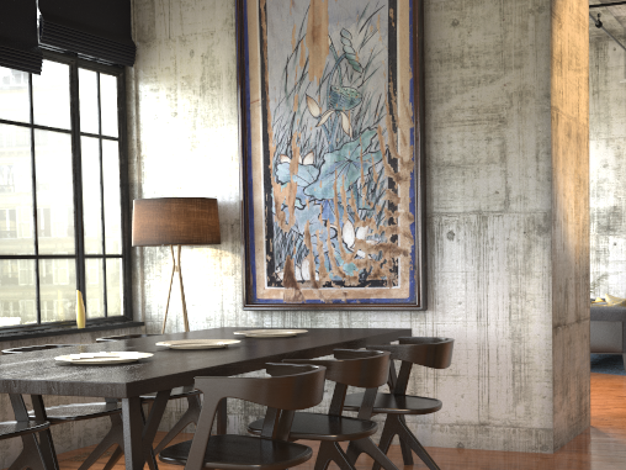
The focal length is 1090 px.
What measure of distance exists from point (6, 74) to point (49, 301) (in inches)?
71.5

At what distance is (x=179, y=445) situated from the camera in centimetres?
538

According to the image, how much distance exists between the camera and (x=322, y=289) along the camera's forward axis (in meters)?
9.09

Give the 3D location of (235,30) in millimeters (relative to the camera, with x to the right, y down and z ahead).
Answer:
(-652, -1716, 9384)

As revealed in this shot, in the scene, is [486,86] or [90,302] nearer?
[486,86]

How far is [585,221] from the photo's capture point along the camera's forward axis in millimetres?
9571

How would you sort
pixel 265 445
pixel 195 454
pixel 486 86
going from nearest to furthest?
1. pixel 195 454
2. pixel 265 445
3. pixel 486 86

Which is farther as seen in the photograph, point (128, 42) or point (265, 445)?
point (128, 42)

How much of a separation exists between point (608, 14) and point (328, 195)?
10123 mm

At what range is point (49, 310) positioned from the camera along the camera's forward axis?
8.84m

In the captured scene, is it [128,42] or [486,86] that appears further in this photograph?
[128,42]

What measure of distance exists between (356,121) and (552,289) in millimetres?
2076

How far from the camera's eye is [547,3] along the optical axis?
841 centimetres

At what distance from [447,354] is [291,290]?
8.28ft

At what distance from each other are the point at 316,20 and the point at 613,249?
1140 cm

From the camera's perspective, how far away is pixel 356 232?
29.4ft

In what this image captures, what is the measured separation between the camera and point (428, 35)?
28.9 ft

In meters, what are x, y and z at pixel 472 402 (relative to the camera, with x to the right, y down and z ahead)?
(1.26, 1.33, 8.60)

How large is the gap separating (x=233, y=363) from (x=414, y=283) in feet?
11.1

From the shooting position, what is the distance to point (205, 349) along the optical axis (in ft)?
21.2

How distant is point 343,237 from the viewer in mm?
9020

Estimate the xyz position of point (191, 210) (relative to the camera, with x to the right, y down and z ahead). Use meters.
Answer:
(-0.99, -0.20, 8.97)

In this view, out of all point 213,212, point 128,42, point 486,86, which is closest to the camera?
point 486,86
